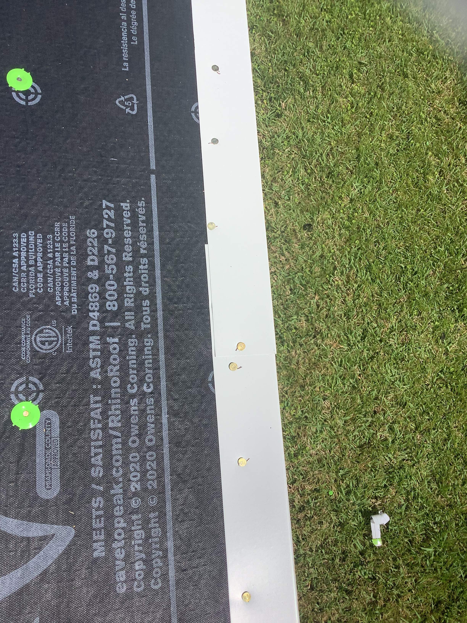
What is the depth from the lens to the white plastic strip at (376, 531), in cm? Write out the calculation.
Opposite edges: (383, 512), (373, 544)
True size parallel to the image plane: about 18.7 cm
Size in the image = sqrt((383 - 373)^2 + (544 - 512)^2) = 34 px
Focal length: about 560 px
Distance from the camera = focal length * true size / size in the image = 560 * 18.7 / 34 = 308.0 cm
